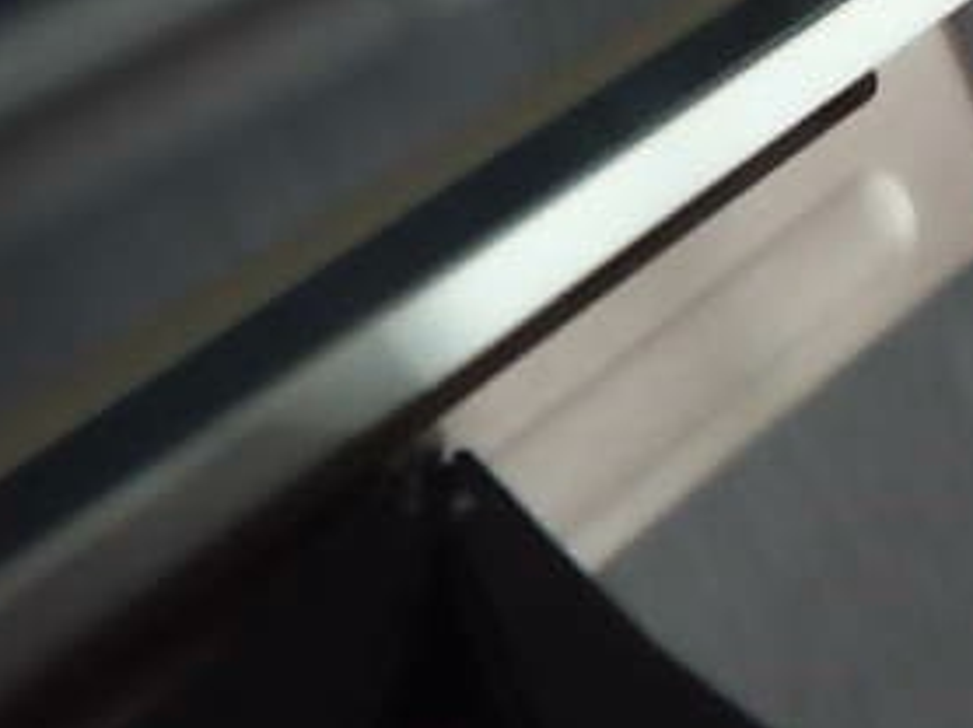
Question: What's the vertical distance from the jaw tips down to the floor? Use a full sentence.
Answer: The tool tip's height over the floor is 179 mm.

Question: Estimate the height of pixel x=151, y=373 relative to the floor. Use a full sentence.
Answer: Relative to the floor, the height of pixel x=151, y=373 is 180 mm.

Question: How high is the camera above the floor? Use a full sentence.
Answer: The lens's height over the floor is 298 mm.

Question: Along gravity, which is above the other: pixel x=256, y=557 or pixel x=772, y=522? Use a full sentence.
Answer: The one that's higher is pixel x=256, y=557.

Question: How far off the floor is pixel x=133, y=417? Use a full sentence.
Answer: Pixel x=133, y=417 is 182 mm above the floor.

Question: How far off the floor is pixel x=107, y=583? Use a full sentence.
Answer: Pixel x=107, y=583 is 181 mm above the floor.

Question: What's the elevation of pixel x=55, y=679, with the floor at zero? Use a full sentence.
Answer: Pixel x=55, y=679 is 178 mm above the floor.

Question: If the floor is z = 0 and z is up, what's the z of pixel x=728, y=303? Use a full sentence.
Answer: Measured up from the floor, pixel x=728, y=303 is at 170 mm.

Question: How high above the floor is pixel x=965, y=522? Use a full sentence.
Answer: Measured up from the floor, pixel x=965, y=522 is at 0 mm.

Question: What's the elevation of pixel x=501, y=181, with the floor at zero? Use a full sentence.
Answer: Relative to the floor, the height of pixel x=501, y=181 is 184 mm.

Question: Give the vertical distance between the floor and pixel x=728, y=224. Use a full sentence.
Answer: Measured up from the floor, pixel x=728, y=224 is at 174 mm.

